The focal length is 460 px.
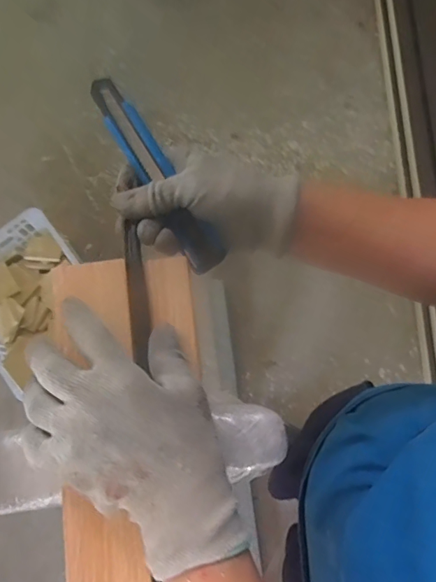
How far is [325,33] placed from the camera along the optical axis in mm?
1560

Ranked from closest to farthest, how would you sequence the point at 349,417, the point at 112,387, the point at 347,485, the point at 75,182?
the point at 112,387 < the point at 347,485 < the point at 349,417 < the point at 75,182

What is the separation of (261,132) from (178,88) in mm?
297

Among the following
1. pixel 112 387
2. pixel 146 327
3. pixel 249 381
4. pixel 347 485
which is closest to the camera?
pixel 112 387

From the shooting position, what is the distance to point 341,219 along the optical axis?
339 mm

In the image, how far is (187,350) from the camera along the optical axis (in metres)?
0.32

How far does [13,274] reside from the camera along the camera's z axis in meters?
1.21

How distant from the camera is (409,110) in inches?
52.01

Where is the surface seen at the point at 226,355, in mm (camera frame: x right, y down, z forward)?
(24, 183, 1283)

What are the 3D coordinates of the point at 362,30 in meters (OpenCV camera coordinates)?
(0.453, -0.818, 1.537)

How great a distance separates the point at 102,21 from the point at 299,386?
4.330 feet

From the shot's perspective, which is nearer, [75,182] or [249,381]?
[249,381]

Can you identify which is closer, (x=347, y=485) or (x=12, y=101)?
(x=347, y=485)

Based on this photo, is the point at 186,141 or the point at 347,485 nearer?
the point at 347,485

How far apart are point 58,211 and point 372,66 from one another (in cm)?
108.1

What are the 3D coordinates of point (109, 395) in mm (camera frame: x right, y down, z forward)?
(-61, 59, 251)

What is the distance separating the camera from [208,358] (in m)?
1.27

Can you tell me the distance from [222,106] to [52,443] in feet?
4.62

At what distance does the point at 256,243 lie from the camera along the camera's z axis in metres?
0.35

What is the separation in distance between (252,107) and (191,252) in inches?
49.60

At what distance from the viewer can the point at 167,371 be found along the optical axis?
29.2 centimetres

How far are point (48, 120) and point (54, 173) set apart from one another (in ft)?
0.71

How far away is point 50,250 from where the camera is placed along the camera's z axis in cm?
123.4
